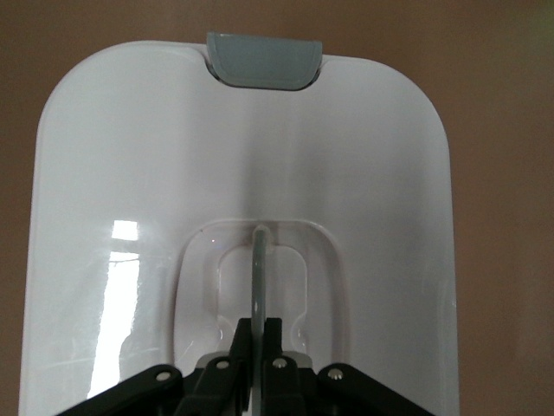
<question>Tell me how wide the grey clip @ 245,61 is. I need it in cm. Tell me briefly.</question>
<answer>A grasp on the grey clip @ 245,61 requires a jaw opening of about 2.9 centimeters.</answer>
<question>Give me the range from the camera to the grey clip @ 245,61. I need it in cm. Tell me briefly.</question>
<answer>The grey clip @ 245,61 is at a depth of 19.3 centimeters.</answer>
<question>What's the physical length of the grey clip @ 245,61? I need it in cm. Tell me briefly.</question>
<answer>The estimated length of the grey clip @ 245,61 is 6.3 centimeters.</answer>
